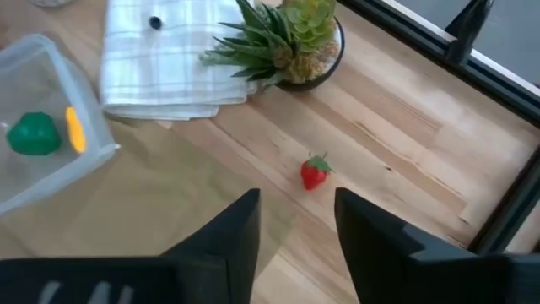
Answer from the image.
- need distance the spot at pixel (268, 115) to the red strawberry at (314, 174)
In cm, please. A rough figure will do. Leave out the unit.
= 10
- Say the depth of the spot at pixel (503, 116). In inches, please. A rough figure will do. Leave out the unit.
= 13
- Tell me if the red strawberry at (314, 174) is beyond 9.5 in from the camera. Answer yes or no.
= yes
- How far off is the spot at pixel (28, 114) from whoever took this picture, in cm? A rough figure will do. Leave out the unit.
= 34
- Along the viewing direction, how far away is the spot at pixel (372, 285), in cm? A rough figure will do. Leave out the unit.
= 7
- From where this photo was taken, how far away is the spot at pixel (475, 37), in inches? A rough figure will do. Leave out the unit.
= 14
